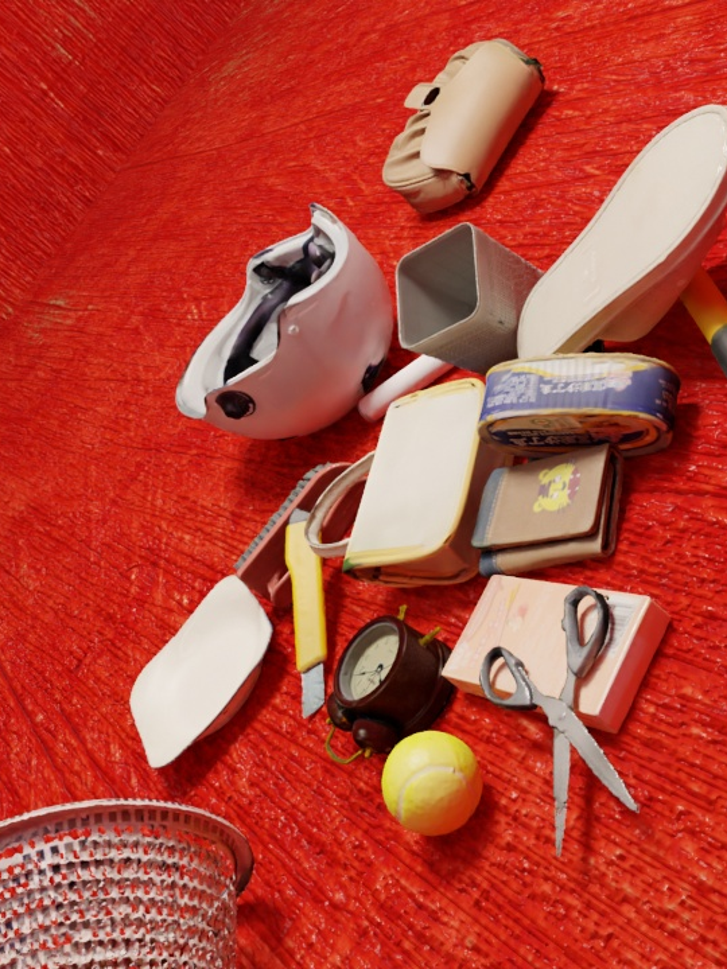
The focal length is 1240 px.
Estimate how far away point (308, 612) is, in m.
1.029
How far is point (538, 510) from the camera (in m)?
0.883
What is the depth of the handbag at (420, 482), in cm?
100.9
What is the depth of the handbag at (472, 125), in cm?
137.5
